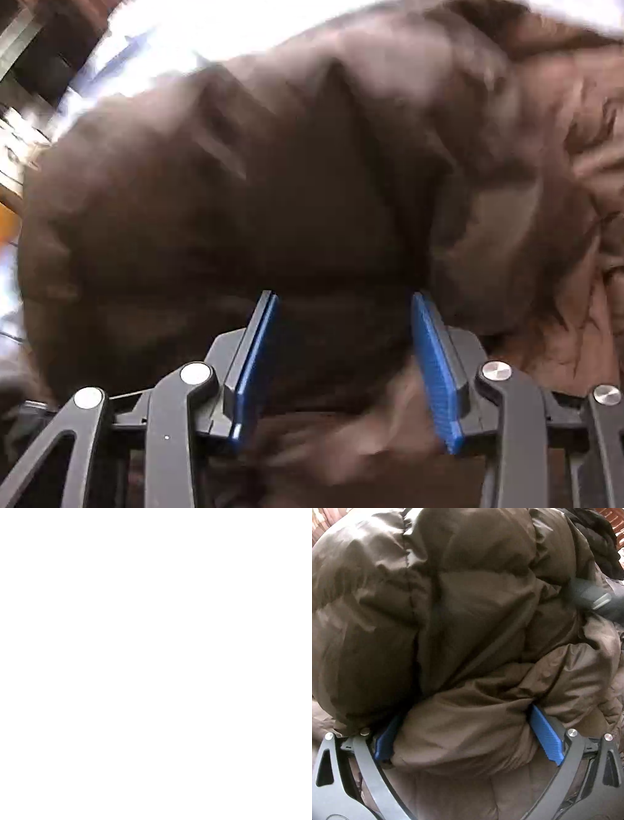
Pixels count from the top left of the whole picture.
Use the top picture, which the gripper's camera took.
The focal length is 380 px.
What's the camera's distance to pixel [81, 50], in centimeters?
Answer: 128.4 centimeters
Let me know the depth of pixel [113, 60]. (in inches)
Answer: 25.3 inches
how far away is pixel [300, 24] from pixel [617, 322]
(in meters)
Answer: 0.446 meters
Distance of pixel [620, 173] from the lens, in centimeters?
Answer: 11.1 centimeters
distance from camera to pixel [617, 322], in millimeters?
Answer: 109 millimeters
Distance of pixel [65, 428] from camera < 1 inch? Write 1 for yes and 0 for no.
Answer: 0
